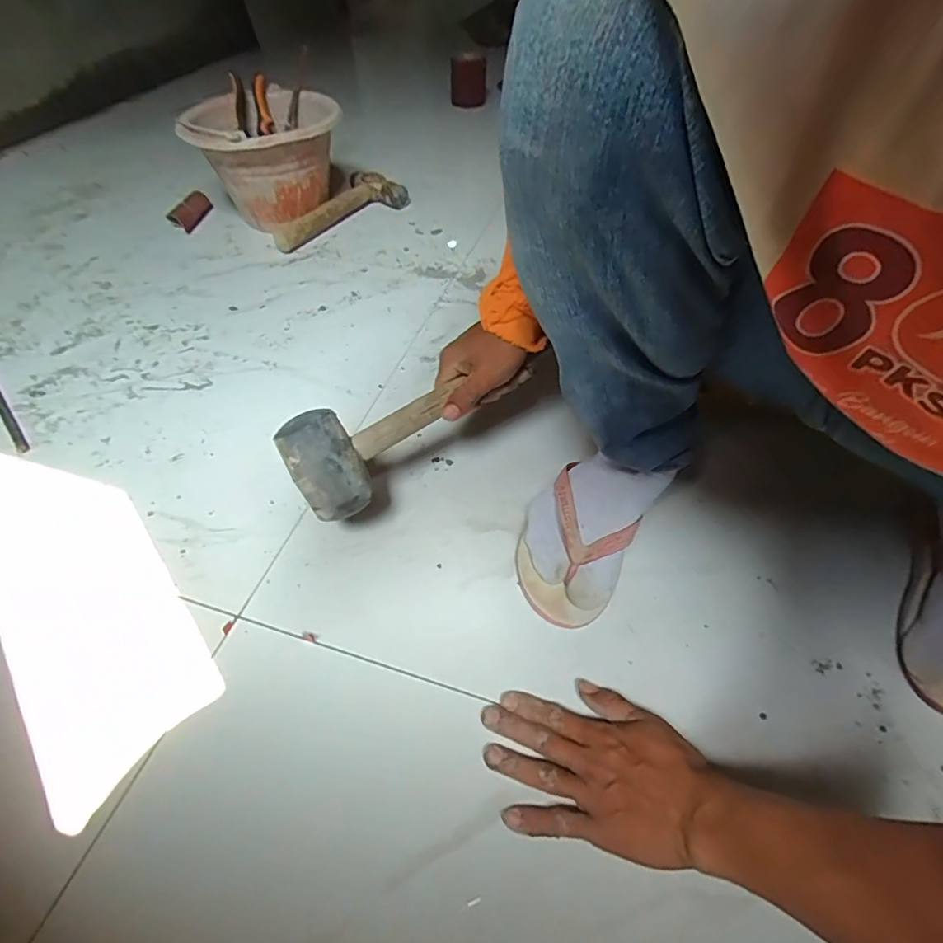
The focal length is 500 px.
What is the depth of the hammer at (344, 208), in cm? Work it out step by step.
Edge pixels: (273, 238), (404, 186)
Physical span across the line of sight ≈ 25.3 cm
Apparent span = √((404 - 273)² + (238 - 186)²) = 141 px
Depth = focal length · physical span / apparent span = 500 · 25.3 / 141 = 89.7 cm
